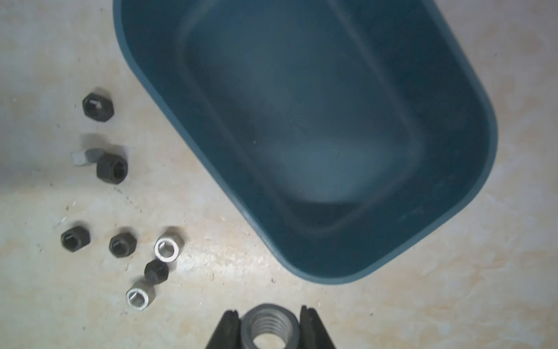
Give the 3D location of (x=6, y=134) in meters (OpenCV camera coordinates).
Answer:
(-0.267, -0.037, 0.215)

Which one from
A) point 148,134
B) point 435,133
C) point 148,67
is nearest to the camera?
point 148,67

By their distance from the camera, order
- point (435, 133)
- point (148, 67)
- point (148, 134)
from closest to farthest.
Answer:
point (148, 67) < point (435, 133) < point (148, 134)

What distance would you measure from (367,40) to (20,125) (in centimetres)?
32.9

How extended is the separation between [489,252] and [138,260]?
1.148 ft

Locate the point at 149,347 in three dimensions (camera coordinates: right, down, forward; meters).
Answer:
(-0.146, 0.181, 0.243)

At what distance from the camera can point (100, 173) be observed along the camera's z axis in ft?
0.64

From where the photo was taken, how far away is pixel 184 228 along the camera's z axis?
8.85 inches

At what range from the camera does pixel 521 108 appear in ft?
0.68

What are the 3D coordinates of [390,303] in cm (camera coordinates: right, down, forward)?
(11.3, 12.3, 23.3)

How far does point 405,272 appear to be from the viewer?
228 millimetres

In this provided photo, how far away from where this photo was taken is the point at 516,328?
23.5 cm

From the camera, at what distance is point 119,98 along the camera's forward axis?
8.26 inches

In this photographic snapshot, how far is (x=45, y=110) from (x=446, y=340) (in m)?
0.45

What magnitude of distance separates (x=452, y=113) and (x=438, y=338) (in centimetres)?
21.5

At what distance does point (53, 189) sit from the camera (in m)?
0.22

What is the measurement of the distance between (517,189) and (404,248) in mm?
149

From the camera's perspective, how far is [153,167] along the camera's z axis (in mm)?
218

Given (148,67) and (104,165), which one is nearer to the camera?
(148,67)

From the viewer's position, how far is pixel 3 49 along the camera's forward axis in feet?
0.67

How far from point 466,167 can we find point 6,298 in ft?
1.51

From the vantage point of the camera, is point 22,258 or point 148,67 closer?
point 148,67
